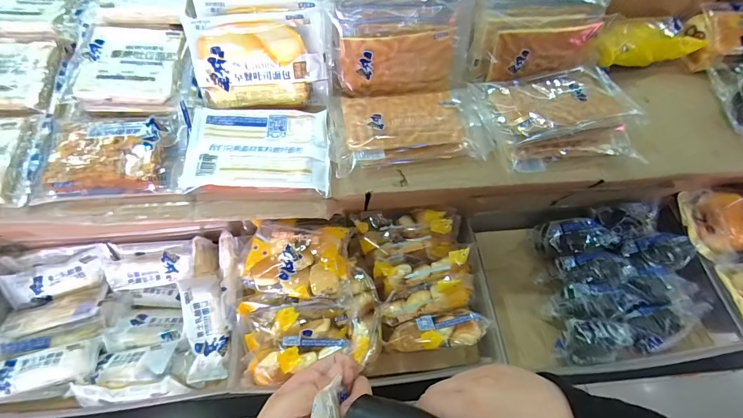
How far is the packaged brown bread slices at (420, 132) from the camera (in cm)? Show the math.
Endpoints: (332, 140), (483, 125)
Real size ≈ 16.6 cm
Size in the image = sqrt((483 - 332)^2 + (140 - 125)^2) = 152 px
Focal length ≈ 370 px
Depth = focal length * real size / size in the image = 370 * 16.6 / 152 = 40.4 cm
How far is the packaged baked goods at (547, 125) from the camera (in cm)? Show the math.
Endpoints: (486, 127), (641, 108)
Real size ≈ 17.7 cm
Size in the image = sqrt((641 - 486)^2 + (127 - 108)^2) = 156 px
Depth = focal length * real size / size in the image = 370 * 17.7 / 156 = 42.0 cm
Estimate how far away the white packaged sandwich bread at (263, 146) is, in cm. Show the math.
Endpoints: (186, 148), (329, 155)
Real size ≈ 14.7 cm
Size in the image = sqrt((329 - 186)^2 + (155 - 148)^2) = 143 px
Depth = focal length * real size / size in the image = 370 * 14.7 / 143 = 38.0 cm
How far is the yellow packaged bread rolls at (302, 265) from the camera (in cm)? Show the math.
Endpoints: (242, 262), (349, 261)
Real size ≈ 12.5 cm
Size in the image = sqrt((349 - 242)^2 + (262 - 261)^2) = 107 px
Depth = focal length * real size / size in the image = 370 * 12.5 / 107 = 43.2 cm
